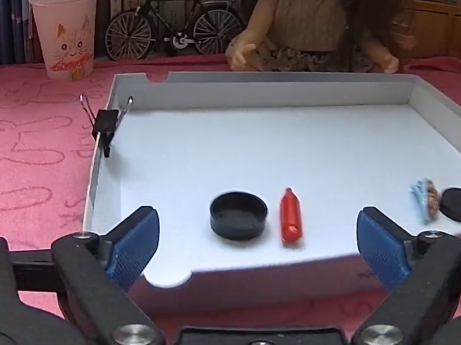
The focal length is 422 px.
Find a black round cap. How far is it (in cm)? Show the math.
Position in the image: (238, 215)
Endpoints: (209, 216), (266, 216)
Apparent size = 266 - 209 = 57 px
Real size ≈ 3.3 cm
Depth = focal length · real size / apparent size = 422 · 3.3 / 57 = 24.4 cm
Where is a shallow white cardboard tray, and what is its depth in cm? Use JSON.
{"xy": [428, 107], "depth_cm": 39.8}
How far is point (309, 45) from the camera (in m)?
0.451
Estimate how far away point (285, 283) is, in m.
0.182
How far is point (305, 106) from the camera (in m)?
0.400
